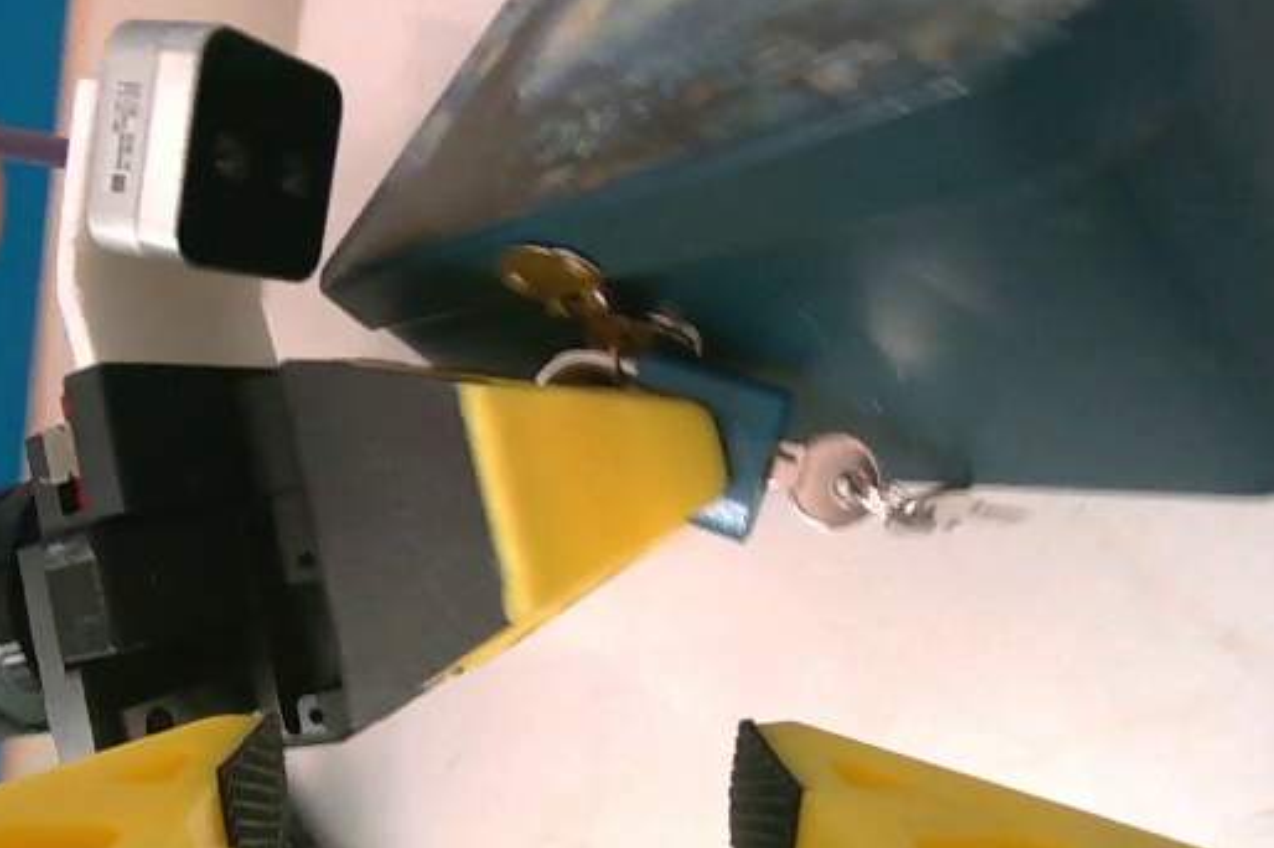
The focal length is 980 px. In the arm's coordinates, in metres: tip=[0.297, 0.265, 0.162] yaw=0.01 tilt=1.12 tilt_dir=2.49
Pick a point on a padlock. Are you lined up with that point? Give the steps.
Padlock: pixel (754, 462)
Going straight down, the gripper lands at: (1237, 661)
Gap right in the picture ≈ -0.023 m
Gap up in the picture ≈ 0.033 m
Picture right, in the arm's axes = (cos(yaw), sin(yaw)) = (cos(0.01), sin(0.01)) = (1.000, 0.010)
Picture up, in the arm's axes = (-sin(yaw), cos(yaw)) = (-0.010, 1.000)
Move = gap right · picture right + gap up · picture up = -0.023 · (1.000, 0.010) + 0.033 · (-0.010, 1.000) = (-0.023, 0.033) m
Target = tip + move = (0.297, 0.265) + (-0.023, 0.033) = (0.274, 0.298) m
Distance to move = √((-0.023)² + 0.033²) = 0.040 m
Lined up (within 0.02 m)? 0.040 ≥ 0.02, so no
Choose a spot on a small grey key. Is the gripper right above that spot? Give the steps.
Small grey key: pixel (834, 477)
Going straight down, the gripper lands at: (1237, 661)
Gap right in the picture ≈ -0.017 m
Gap up in the picture ≈ 0.031 m
Picture right, in the arm's axes = (cos(yaw), sin(yaw)) = (cos(0.01), sin(0.01)) = (1.000, 0.010)
Picture up, in the arm's axes = (-sin(yaw), cos(yaw)) = (-0.010, 1.000)
Move = gap right · picture right + gap up · picture up = -0.017 · (1.000, 0.010) + 0.031 · (-0.010, 1.000) = (-0.017, 0.031) m
Target = tip + move = (0.297, 0.265) + (-0.017, 0.031) = (0.280, 0.296) m
Distance to move = √((-0.017)² + 0.031²) = 0.035 m
Lined up (within 0.02 m)? 0.035 ≥ 0.02, so no
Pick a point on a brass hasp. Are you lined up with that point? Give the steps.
Brass hasp: pixel (556, 283)
Going straight down, the gripper lands at: (1237, 661)
Gap right in the picture ≈ -0.041 m
Gap up in the picture ≈ 0.061 m
Picture right, in the arm's axes = (cos(yaw), sin(yaw)) = (cos(0.01), sin(0.01)) = (1.000, 0.010)
Picture up, in the arm's axes = (-sin(yaw), cos(yaw)) = (-0.010, 1.000)
Move = gap right · picture right + gap up · picture up = -0.041 · (1.000, 0.010) + 0.061 · (-0.010, 1.000) = (-0.042, 0.061) m
Target = tip + move = (0.297, 0.265) + (-0.042, 0.061) = (0.255, 0.326) m
Distance to move = √((-0.042)² + 0.061²) = 0.074 m
Lined up (within 0.02 m)? 0.074 ≥ 0.02, so no
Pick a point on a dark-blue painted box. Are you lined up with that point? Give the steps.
Dark-blue painted box: pixel (898, 145)
Going straight down, the gripper lands at: (1237, 661)
Gap right in the picture ≈ 0.024 m (measured in the arm's xy plane; from this camera angle, the point appears left of the landing spot)
Gap up in the picture ≈ 0.061 m
Picture right, in the arm's axes = (cos(yaw), sin(yaw)) = (cos(0.01), sin(0.01)) = (1.000, 0.010)
Picture up, in the arm's axes = (-sin(yaw), cos(yaw)) = (-0.010, 1.000)
Move = gap right · picture right + gap up · picture up = 0.024 · (1.000, 0.010) + 0.061 · (-0.010, 1.000) = (0.023, 0.061) m
Target = tip + move = (0.297, 0.265) + (0.023, 0.061) = (0.320, 0.326) m
Distance to move = √(0.023² + 0.061²) = 0.065 m
Lined up (within 0.02 m)? 0.065 ≥ 0.02, so no
